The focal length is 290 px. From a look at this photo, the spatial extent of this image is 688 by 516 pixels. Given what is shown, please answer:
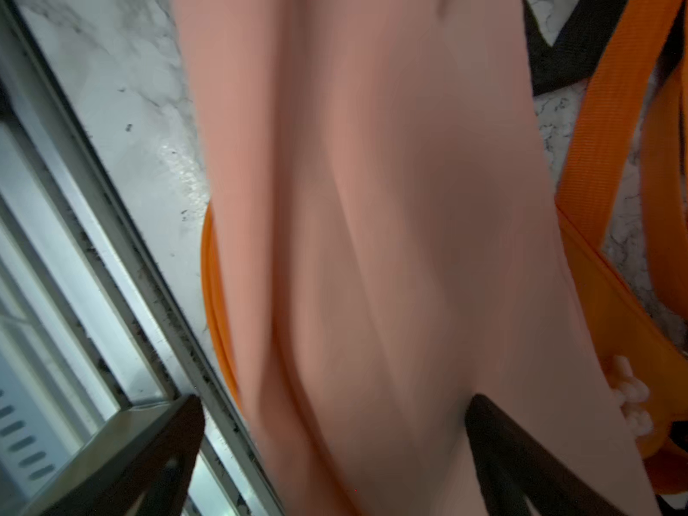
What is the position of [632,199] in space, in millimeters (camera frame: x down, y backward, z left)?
(-33, -177, -173)

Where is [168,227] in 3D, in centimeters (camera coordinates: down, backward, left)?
(-1.6, -15.6, 9.7)

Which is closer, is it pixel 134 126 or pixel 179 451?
pixel 179 451

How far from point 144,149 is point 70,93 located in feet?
0.14

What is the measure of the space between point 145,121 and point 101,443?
15.6cm

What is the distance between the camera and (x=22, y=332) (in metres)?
0.16

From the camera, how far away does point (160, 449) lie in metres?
0.07

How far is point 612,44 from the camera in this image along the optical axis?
0.495ft

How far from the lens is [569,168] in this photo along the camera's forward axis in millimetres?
168

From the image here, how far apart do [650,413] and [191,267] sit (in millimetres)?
265

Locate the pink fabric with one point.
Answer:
[381, 223]

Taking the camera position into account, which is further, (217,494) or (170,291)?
(217,494)

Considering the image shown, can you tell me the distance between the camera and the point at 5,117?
0.455 feet

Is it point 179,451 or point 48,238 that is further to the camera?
point 48,238

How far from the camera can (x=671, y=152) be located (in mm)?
157

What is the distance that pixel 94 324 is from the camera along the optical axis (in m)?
0.16

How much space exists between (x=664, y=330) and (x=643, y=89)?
141 millimetres

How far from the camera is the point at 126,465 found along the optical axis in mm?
61
